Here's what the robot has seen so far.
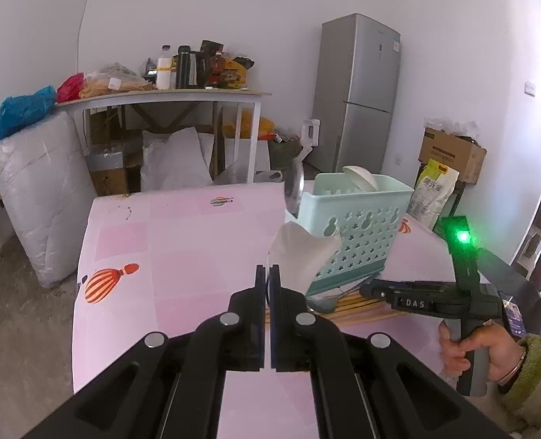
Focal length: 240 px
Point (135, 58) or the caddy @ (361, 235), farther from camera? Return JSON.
{"estimate": "point (135, 58)"}

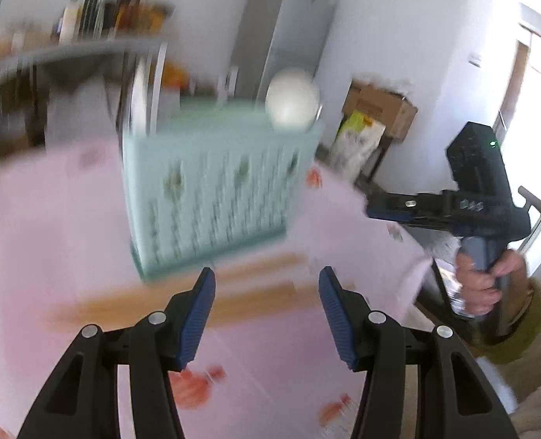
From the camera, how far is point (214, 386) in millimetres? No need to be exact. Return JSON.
{"estimate_mm": 144}

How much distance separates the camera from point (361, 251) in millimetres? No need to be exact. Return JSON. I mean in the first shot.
{"estimate_mm": 306}

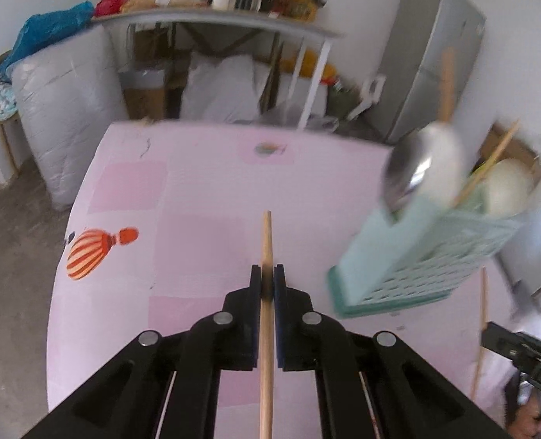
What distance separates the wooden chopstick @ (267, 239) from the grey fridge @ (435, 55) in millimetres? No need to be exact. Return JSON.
{"estimate_mm": 2087}

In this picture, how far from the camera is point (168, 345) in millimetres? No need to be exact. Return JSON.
{"estimate_mm": 64}

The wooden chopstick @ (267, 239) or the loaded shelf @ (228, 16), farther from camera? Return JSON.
{"estimate": "loaded shelf"}

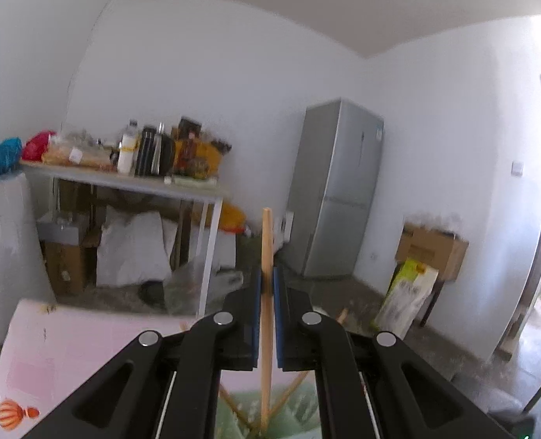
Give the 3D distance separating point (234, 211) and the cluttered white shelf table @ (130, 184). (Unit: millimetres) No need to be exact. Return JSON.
{"estimate_mm": 1349}

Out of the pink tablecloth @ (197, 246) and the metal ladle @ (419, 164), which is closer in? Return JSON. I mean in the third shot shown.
{"estimate": "metal ladle"}

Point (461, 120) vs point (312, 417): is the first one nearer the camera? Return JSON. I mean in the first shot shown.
{"estimate": false}

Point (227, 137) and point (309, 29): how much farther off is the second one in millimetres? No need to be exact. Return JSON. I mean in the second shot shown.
{"estimate_mm": 1433}

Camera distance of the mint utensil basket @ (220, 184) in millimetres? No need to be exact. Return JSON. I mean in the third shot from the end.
{"estimate_mm": 189}

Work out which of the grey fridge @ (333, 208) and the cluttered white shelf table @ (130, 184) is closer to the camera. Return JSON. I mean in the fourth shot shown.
{"estimate": "cluttered white shelf table"}

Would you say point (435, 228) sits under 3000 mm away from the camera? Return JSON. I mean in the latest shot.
{"estimate": true}

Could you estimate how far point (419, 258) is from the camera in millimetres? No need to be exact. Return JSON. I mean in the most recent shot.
{"estimate_mm": 1388}

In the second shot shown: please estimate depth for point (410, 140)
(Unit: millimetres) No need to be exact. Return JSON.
{"estimate_mm": 1522}

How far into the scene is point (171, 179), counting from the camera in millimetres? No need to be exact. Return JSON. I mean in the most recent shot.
{"estimate_mm": 996}

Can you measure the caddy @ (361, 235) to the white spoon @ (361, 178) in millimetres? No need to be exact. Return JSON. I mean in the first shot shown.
{"estimate_mm": 73}

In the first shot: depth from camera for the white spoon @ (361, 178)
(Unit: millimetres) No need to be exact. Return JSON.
{"estimate_mm": 275}

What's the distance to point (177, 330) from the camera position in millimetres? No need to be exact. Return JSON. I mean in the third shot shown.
{"estimate_mm": 167}

